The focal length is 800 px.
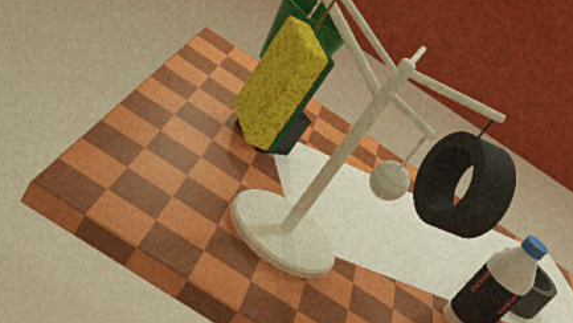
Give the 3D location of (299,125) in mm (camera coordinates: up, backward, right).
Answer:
(48, -1074, 18)

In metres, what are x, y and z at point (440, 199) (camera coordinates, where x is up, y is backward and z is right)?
(-0.043, -0.912, 0.177)

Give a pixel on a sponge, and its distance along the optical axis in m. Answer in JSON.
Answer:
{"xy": [282, 84], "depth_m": 0.677}

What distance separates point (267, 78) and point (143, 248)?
0.20 m

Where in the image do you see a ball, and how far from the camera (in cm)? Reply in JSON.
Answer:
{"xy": [389, 180], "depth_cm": 76.1}

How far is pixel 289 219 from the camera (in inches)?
35.54

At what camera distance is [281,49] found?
0.70 metres

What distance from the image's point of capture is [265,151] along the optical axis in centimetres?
107.2

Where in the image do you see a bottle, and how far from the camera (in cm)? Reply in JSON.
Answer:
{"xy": [495, 287], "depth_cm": 94.7}

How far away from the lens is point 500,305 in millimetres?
952

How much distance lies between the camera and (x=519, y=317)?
1.12 metres

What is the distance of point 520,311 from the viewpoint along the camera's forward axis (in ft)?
3.65

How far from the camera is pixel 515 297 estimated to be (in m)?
0.95

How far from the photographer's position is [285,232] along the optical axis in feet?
2.97
